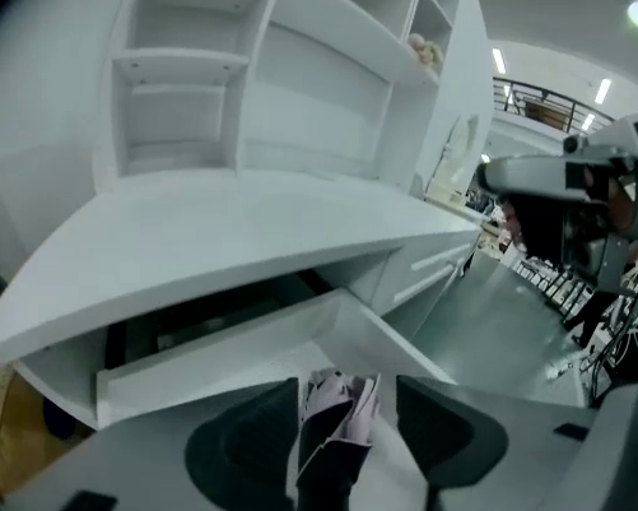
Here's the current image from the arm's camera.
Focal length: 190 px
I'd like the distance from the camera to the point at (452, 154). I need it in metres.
1.121m

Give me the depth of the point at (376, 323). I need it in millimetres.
250mm

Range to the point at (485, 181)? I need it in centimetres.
10.7cm

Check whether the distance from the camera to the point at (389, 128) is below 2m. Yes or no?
Yes

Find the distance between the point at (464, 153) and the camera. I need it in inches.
47.7in

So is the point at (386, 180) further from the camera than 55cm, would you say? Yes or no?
Yes

